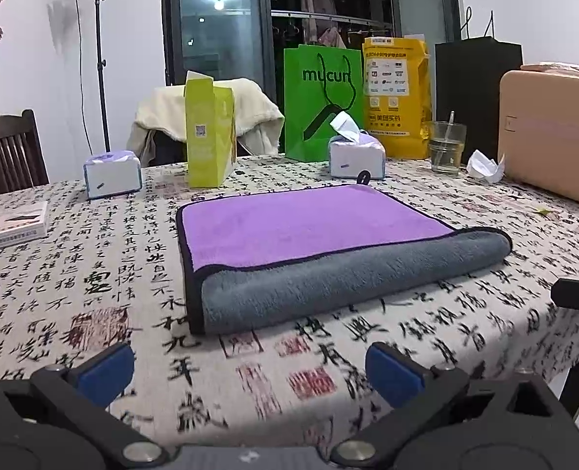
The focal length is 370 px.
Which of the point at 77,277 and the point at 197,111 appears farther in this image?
the point at 197,111

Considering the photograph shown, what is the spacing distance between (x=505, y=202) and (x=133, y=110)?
1.878 meters

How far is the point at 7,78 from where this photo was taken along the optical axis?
88.6cm

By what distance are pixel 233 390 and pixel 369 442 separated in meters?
0.129

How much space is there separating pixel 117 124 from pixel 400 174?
5.330ft

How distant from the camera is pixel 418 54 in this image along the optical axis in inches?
30.95

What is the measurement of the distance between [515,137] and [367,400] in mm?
690

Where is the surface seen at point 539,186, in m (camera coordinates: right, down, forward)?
(0.509, -0.105, 0.610)

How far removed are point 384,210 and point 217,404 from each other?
34.1cm

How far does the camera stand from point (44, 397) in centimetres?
6.6

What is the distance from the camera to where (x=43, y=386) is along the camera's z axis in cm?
6.9

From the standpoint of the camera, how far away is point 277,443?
161mm

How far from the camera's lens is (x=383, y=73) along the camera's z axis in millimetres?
822

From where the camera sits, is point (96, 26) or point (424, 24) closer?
point (96, 26)

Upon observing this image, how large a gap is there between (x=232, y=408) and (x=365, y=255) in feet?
0.524

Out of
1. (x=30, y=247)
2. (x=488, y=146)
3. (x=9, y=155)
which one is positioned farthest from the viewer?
(x=9, y=155)

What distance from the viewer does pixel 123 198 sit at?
22.00 inches

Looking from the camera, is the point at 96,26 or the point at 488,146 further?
the point at 96,26

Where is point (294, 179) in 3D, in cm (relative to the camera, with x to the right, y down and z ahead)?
(1.0, -10.0, 65.3)

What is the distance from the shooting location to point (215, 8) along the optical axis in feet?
6.519

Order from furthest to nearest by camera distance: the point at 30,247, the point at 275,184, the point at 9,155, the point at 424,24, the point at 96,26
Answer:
the point at 424,24
the point at 96,26
the point at 9,155
the point at 275,184
the point at 30,247

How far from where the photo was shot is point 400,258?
0.905ft

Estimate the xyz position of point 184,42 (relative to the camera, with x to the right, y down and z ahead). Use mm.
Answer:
(-622, -1218, 2001)
